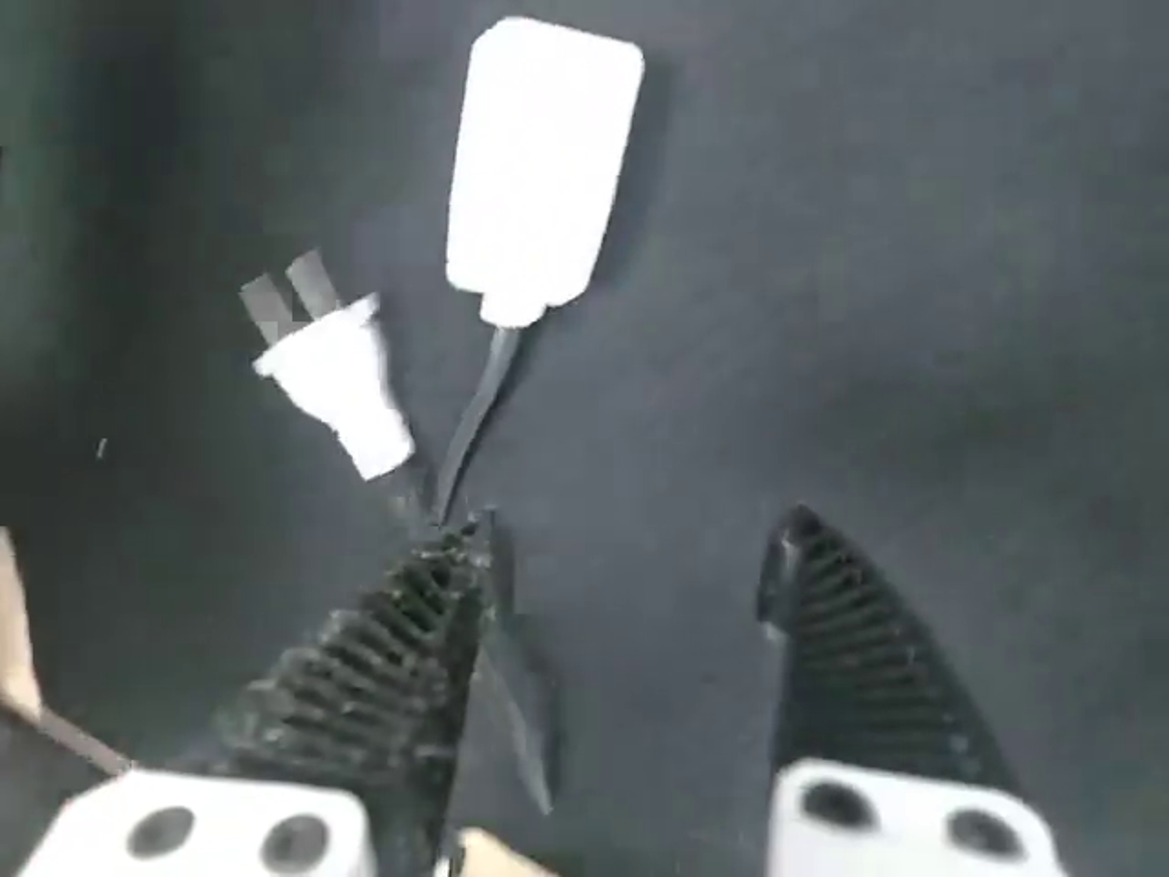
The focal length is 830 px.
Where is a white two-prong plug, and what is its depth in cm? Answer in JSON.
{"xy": [326, 360], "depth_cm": 19.9}
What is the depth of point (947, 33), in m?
0.171
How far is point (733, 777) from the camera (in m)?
0.249
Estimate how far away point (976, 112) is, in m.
0.177
